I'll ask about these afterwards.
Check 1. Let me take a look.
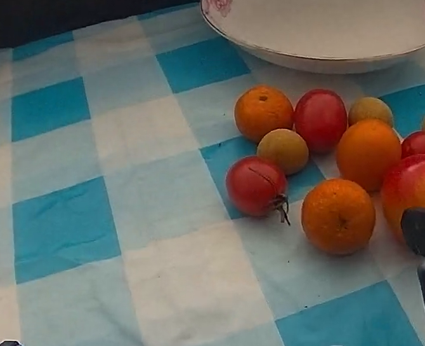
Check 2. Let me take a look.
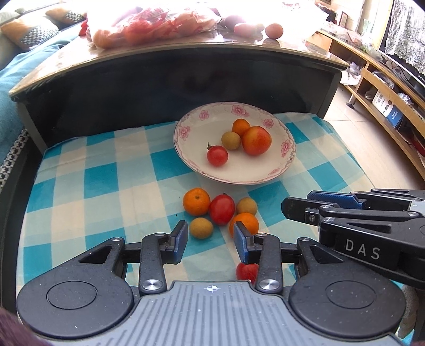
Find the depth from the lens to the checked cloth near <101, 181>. 26 cm
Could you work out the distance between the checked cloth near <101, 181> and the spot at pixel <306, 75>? 41 cm
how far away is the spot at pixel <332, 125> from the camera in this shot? 86 cm
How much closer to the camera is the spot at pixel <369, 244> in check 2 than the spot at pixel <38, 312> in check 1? 14 cm
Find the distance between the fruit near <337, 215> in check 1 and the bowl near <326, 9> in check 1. 21 cm
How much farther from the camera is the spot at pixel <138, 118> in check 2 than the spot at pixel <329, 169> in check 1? 7 cm
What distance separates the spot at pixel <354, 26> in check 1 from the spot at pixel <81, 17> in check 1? 23 cm
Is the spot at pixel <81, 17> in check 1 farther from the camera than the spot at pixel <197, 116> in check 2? yep
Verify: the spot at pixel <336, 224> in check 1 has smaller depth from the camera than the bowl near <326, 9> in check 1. yep
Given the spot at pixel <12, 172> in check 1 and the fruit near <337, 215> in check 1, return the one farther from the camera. the spot at pixel <12, 172> in check 1
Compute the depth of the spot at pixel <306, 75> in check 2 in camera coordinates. 32 cm
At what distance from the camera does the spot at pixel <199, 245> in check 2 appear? 22 cm
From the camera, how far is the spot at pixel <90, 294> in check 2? 5 cm
